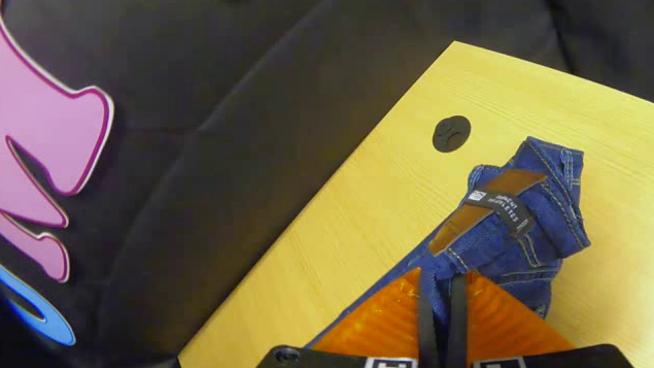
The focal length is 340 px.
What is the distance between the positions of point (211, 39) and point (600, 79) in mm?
734

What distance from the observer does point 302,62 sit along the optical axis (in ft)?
1.299

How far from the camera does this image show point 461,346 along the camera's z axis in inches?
3.19

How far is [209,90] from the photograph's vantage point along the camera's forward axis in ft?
1.254

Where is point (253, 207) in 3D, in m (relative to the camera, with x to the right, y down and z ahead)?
(-0.116, 0.044, 0.512)

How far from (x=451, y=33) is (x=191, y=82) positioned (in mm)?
383

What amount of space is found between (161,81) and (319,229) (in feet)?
1.000

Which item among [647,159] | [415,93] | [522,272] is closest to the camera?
[522,272]

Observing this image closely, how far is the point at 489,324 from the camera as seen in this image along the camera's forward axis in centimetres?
8.9

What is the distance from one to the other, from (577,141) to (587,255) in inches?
4.83

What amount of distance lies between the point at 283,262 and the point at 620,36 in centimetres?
75.2

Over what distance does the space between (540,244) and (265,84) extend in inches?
14.63

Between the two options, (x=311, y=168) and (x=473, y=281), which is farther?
(x=311, y=168)

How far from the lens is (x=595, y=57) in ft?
1.459

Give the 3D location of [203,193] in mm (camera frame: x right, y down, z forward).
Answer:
(-184, 22, 466)

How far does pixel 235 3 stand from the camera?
32.5 cm

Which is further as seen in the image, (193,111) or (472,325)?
(193,111)

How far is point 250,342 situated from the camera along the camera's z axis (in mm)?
495

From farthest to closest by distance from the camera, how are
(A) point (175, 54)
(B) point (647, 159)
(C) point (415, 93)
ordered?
1. (C) point (415, 93)
2. (A) point (175, 54)
3. (B) point (647, 159)

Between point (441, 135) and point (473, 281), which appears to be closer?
point (473, 281)

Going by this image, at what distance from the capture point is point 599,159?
0.212 m

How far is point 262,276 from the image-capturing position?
0.539 metres

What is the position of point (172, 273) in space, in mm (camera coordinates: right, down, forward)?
(-283, 184, 522)
